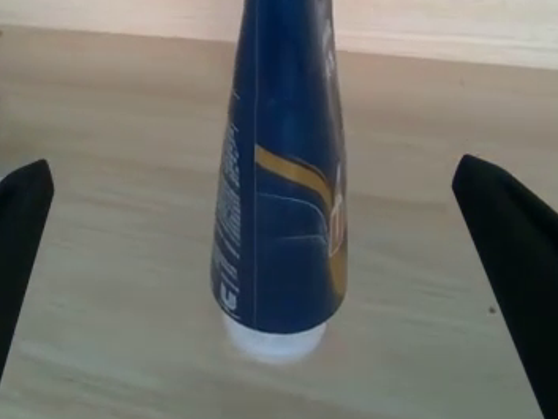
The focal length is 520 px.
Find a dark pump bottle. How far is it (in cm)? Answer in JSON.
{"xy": [279, 256], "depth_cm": 17.2}
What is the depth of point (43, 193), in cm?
11.2
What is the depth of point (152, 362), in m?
0.229
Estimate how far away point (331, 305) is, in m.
0.198
